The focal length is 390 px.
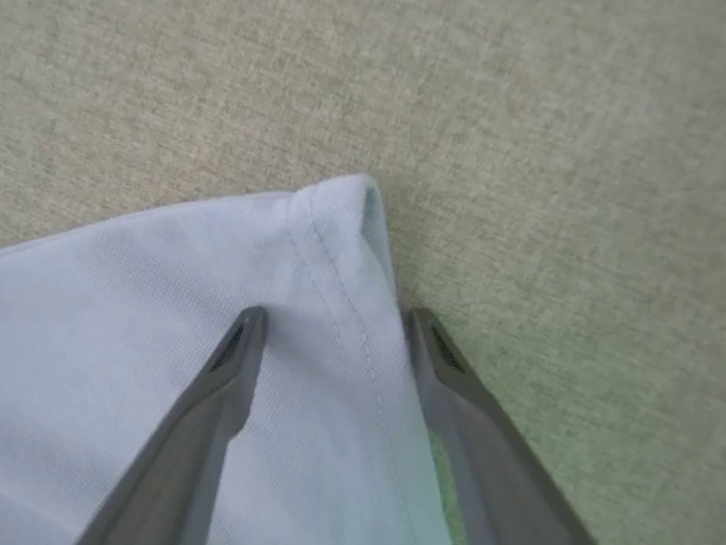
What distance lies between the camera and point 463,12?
87mm

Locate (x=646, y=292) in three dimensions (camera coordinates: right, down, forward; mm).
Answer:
(64, 4, 90)

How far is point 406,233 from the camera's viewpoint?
0.097 meters

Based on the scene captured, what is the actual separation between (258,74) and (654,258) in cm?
10.2

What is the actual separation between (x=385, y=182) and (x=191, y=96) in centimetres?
5.6

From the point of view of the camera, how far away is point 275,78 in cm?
9.4

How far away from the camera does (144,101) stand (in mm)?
99

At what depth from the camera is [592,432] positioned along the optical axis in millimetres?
97

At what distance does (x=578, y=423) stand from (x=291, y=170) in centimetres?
9.5

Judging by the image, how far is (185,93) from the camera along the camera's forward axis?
0.097 m

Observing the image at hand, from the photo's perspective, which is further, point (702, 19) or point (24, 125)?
point (24, 125)

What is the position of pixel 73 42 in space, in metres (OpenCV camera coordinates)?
(-0.081, -0.064, 0.099)

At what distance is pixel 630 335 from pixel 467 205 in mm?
48

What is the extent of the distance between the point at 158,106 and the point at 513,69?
0.089 meters

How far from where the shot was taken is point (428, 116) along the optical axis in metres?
0.091

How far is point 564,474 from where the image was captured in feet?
0.324

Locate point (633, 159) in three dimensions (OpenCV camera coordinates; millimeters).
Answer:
(59, -25, 86)

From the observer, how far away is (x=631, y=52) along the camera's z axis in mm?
84

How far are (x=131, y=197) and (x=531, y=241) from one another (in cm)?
10.5
